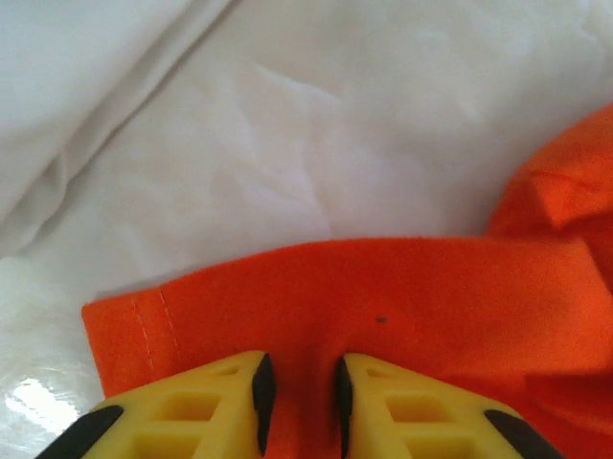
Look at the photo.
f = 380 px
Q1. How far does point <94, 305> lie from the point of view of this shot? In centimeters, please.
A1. 8.6cm

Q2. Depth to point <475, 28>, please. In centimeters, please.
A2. 10.4cm

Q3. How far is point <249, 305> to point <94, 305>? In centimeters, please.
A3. 3.5cm

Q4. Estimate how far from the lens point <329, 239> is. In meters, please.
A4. 0.094m

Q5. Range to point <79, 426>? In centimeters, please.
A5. 5.9cm

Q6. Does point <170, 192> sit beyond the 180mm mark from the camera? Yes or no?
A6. no

